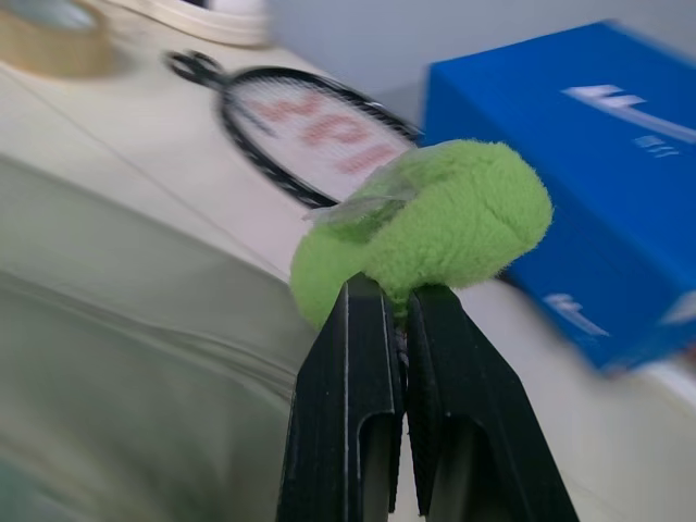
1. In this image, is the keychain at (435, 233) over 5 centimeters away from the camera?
Yes
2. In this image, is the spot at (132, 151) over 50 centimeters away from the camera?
No
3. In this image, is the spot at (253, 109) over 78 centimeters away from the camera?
No
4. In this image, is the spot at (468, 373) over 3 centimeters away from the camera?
Yes
